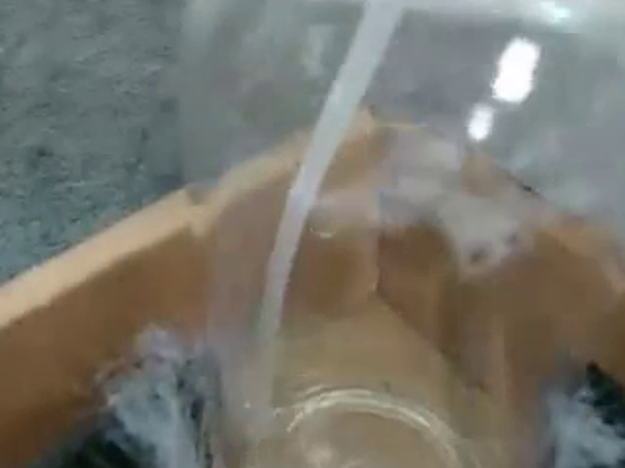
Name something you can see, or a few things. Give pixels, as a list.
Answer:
- clear bottle (436, 116)

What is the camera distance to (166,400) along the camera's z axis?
0.111 meters

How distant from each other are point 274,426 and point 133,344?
29mm

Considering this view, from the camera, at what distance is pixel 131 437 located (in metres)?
0.109

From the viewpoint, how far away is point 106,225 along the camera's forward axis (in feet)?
0.558

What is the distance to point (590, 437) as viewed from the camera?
4.12 inches

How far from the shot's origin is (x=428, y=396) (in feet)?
0.476

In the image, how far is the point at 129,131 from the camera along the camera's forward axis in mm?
188

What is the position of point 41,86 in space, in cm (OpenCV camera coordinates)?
(-6.1, -3.4, 19.7)

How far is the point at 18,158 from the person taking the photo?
7.15 inches

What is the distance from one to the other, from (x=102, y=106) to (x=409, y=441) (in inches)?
4.00

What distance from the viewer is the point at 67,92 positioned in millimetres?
195

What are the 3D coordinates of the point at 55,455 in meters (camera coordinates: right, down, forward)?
(-0.031, 0.027, 0.104)
